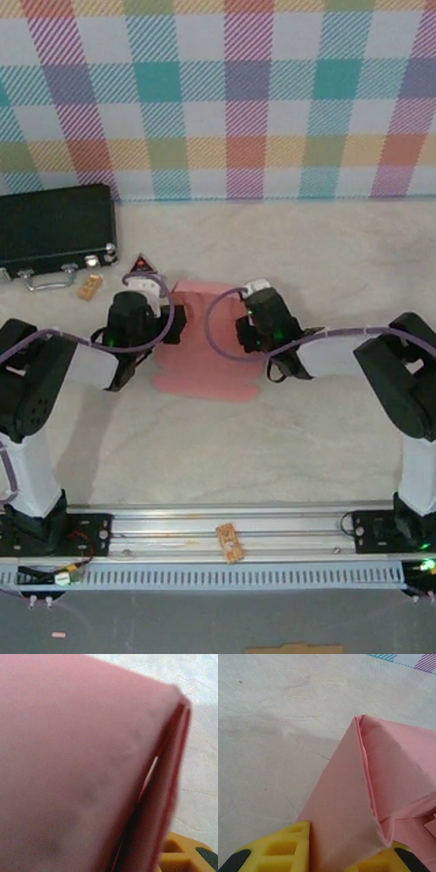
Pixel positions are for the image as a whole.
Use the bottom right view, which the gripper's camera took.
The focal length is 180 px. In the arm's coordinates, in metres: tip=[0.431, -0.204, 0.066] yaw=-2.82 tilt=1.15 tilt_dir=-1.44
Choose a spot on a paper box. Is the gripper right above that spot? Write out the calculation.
Paper box: at (377, 772)
Going straight down, the gripper lands at: (321, 831)
Offset right in the picture ≈ 0.008 m
Offset up in the picture ≈ 0.014 m
Picture right, in the arm's axes = (cos(yaw), sin(yaw)) = (cos(-2.82), sin(-2.82)) = (-0.949, -0.316)
Picture up, in the arm's axes = (-sin(yaw), cos(yaw)) = (0.316, -0.949)
Move = offset right × picture right + offset up × picture up = 0.008 × (-0.949, -0.316) + 0.014 × (0.316, -0.949) = (-0.003, -0.016) m
Goal = tip + move = (0.431, -0.204) + (-0.003, -0.016) = (0.428, -0.220) m
Length of the move = √((-0.003)² + (-0.016)²) = 0.016 m
Lined up (within 0.02 m)? 0.016 < 0.02, so yes
